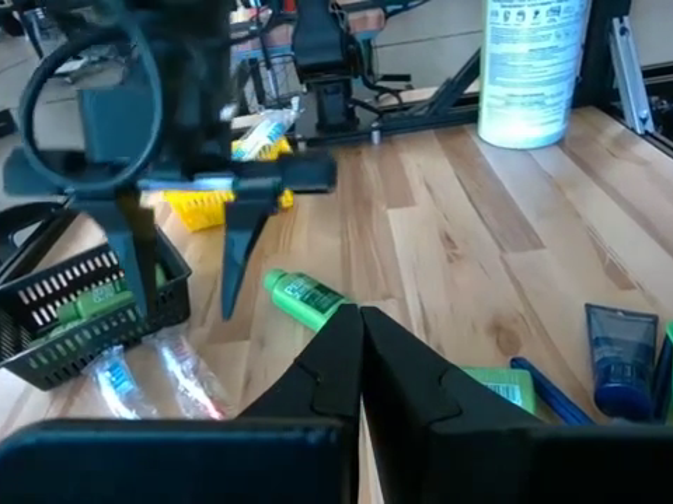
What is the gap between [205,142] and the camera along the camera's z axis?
0.800ft

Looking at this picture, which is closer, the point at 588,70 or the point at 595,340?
the point at 595,340

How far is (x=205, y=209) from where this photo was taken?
19.94 inches

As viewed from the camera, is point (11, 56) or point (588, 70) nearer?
point (588, 70)

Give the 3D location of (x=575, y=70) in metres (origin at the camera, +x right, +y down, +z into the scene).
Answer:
(0.278, -0.211, 0.538)

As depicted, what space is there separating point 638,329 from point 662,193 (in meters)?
0.22

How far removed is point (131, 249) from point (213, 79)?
0.356 ft

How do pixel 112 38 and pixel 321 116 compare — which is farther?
pixel 321 116

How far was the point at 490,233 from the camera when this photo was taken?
1.469ft

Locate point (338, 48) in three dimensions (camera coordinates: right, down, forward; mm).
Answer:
(2, -257, 574)

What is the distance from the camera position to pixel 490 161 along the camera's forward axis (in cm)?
56.5

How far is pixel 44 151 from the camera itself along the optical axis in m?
0.24

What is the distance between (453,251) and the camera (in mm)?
431

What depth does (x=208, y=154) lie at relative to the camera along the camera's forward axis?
253 mm

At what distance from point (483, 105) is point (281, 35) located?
3.980ft

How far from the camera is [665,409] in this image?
0.887 ft

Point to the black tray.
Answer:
[77,321]

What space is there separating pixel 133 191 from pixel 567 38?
48.0cm
